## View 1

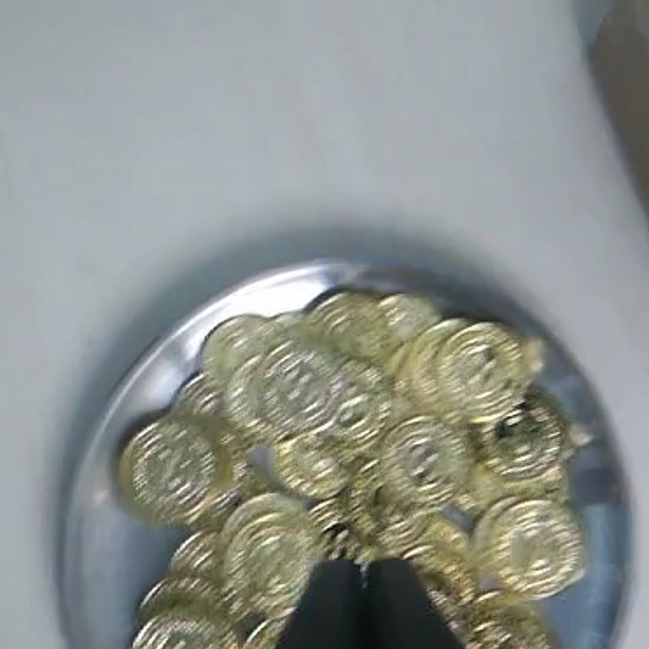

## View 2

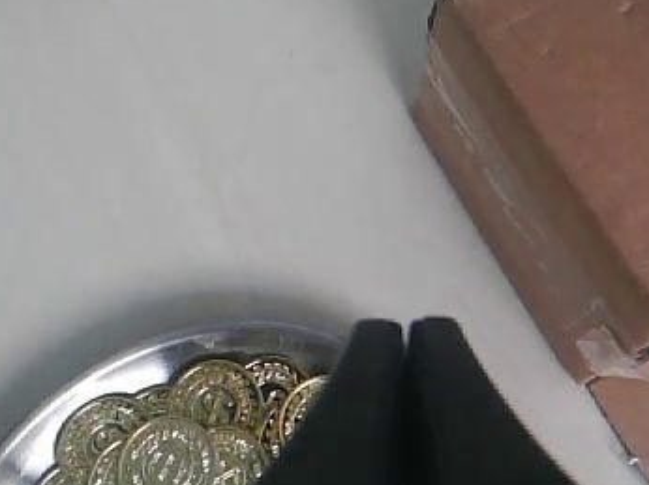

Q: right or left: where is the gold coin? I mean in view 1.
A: right
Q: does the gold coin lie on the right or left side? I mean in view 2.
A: left
